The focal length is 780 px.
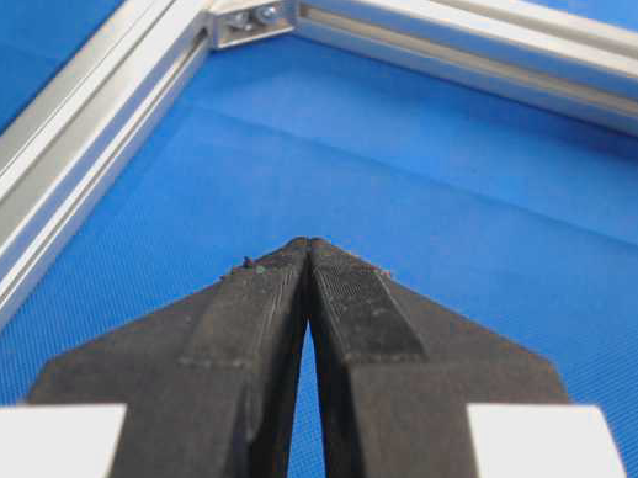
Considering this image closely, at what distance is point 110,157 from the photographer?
0.286m

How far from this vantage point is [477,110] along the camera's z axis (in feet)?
1.086

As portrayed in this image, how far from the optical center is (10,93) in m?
0.316

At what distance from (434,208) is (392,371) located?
0.222 m

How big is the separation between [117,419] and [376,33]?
0.292 meters

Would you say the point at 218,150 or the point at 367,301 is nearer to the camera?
the point at 367,301

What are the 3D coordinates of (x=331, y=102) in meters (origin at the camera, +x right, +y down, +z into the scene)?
(0.005, -0.057, 0.327)

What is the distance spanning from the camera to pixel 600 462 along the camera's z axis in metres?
0.066

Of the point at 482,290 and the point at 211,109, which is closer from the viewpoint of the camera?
the point at 482,290

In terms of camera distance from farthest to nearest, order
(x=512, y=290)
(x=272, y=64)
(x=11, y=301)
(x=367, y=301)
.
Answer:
(x=272, y=64), (x=512, y=290), (x=11, y=301), (x=367, y=301)

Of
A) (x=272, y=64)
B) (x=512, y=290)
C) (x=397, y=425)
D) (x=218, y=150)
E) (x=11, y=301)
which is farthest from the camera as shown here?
(x=272, y=64)

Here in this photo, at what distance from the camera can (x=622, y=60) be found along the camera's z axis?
1.000 feet

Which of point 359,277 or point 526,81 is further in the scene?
point 526,81

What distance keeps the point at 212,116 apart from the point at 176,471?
264 millimetres

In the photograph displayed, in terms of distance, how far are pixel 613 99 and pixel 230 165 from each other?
0.157 meters

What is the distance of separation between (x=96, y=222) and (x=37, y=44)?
106 mm

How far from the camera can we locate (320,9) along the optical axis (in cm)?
34.1

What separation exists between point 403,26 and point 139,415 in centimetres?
28.2

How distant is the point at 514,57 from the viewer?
31.8 centimetres

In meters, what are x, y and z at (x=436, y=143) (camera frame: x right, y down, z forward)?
(0.047, -0.038, 0.317)

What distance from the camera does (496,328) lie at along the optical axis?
0.264 metres

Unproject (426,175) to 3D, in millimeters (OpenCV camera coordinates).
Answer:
(42, -25, 305)

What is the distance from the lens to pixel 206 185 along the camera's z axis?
0.962ft
